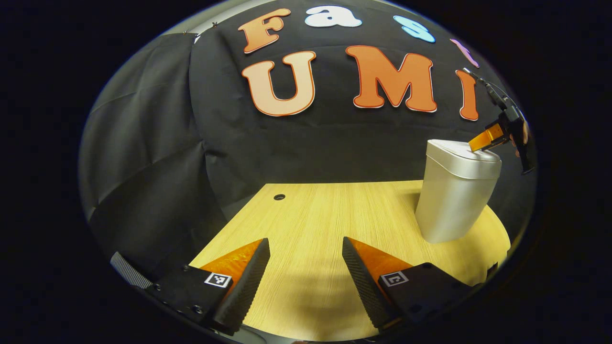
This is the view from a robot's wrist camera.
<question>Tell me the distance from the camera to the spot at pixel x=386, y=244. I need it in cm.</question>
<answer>roughly 34.5 centimeters</answer>
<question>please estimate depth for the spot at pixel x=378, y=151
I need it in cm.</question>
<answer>roughly 59.3 centimeters</answer>
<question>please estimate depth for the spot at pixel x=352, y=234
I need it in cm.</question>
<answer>roughly 41.5 centimeters</answer>
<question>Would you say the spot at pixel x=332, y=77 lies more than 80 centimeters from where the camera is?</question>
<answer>no</answer>
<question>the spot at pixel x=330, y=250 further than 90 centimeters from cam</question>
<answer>no</answer>
